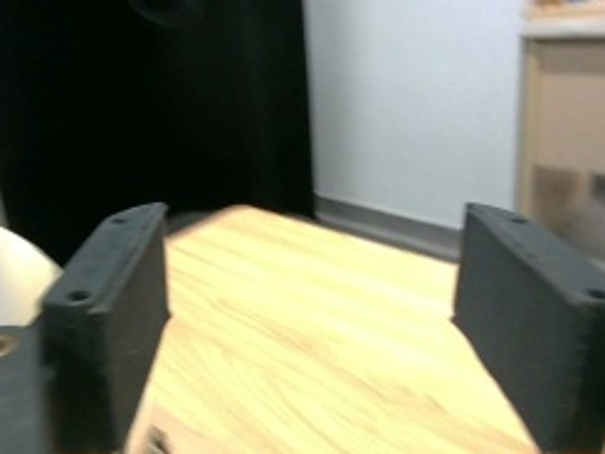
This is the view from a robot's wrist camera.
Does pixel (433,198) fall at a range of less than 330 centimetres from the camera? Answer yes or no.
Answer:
yes
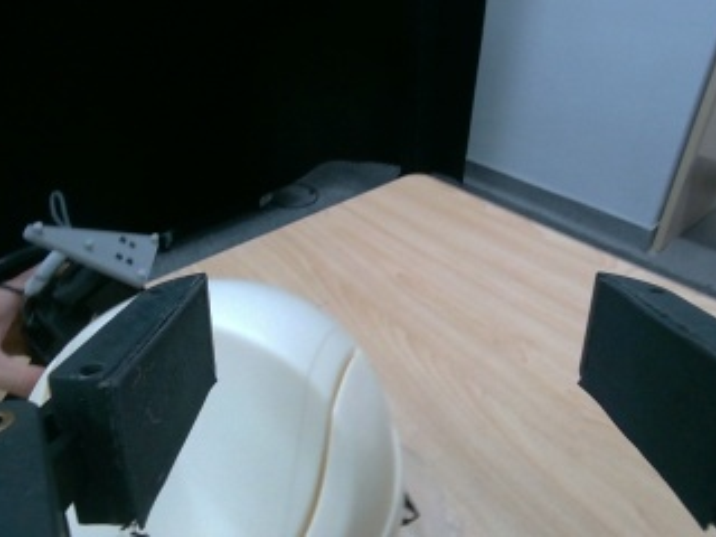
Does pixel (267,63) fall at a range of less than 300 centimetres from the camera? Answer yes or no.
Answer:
yes
